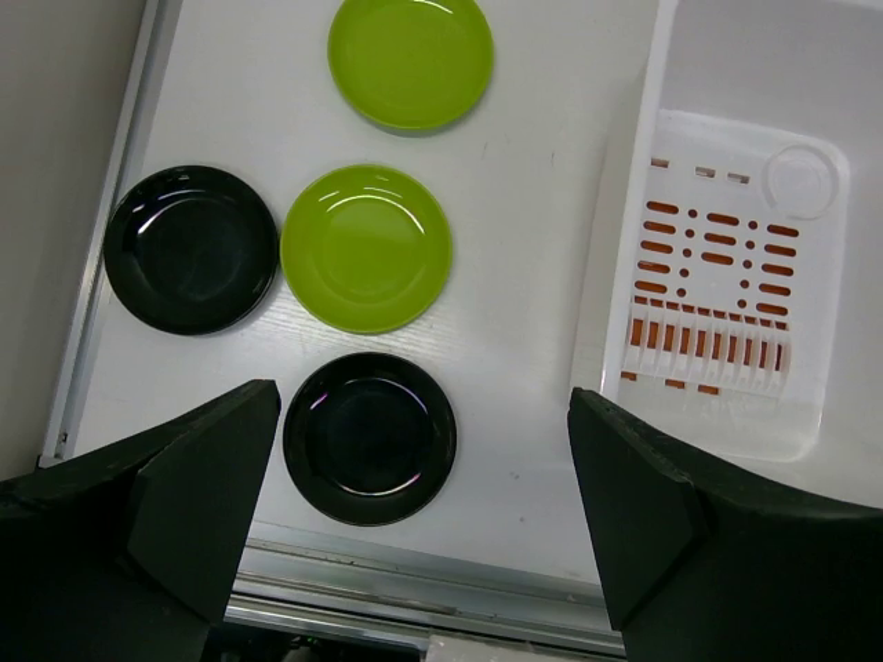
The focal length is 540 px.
Imagine sliding the lime green plate at x=411, y=61 to where the plastic bin at x=734, y=268 is: how far left/right, up/down and forward/back does it go, by the camera's axes? Measure in inches. No need to be exact. -> 12 inches to the right / 8 inches down / 0 inches back.
In the robot's view, is the glossy black plate at x=191, y=240 wider than 10 inches? -> No.
Move the glossy black plate at x=191, y=240, not the camera: which way, horizontally, gets it centred in the image? -> Right.
